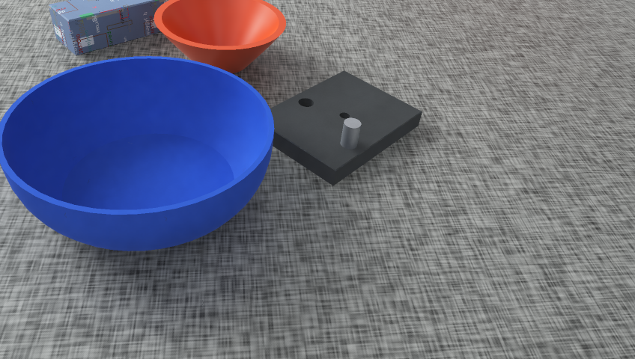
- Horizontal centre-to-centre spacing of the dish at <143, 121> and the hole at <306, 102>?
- about 10.9 cm
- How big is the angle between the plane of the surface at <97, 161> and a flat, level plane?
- about 0°
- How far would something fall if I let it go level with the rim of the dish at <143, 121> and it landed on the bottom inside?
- about 3.9 cm
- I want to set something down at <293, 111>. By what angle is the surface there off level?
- about 0°
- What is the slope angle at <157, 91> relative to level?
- about 72°
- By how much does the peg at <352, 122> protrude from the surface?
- about 1.5 cm
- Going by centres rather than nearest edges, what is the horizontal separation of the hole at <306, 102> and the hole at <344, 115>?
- about 2.6 cm
